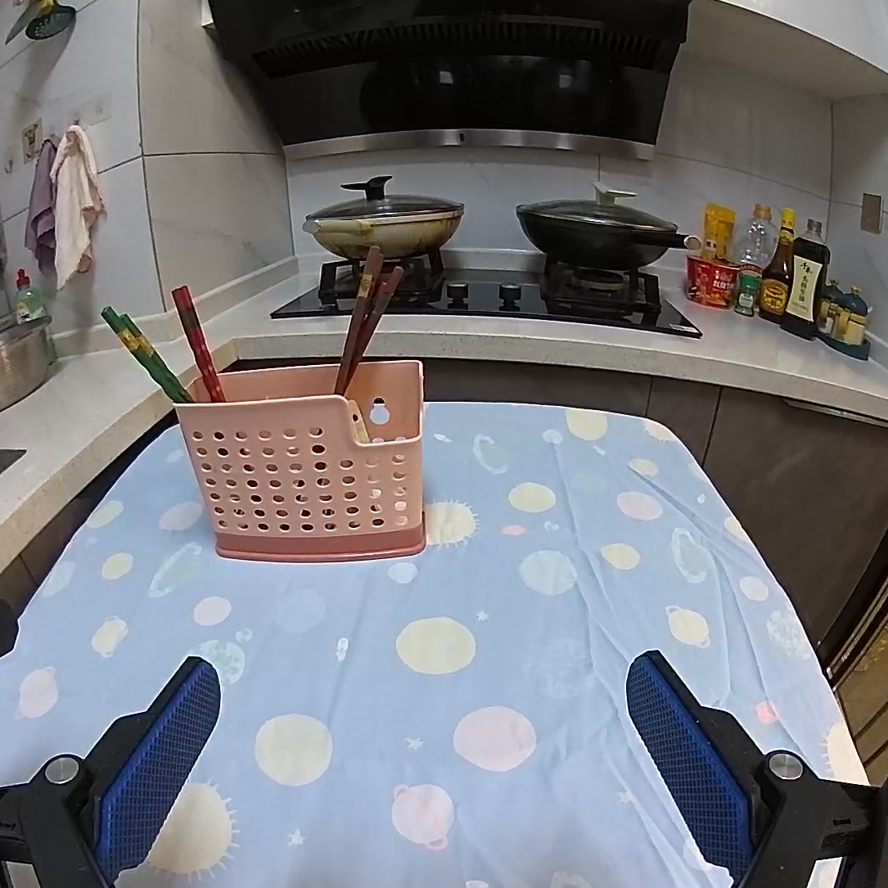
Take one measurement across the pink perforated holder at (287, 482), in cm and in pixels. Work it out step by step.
Real span: about 15.8 cm
Opposite edges: (297, 366), (311, 560)
Apparent span = sqrt((311 - 297)^2 + (560 - 366)^2) = 195 px
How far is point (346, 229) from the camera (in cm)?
80.4
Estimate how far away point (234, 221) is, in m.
0.907
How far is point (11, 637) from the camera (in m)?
0.127
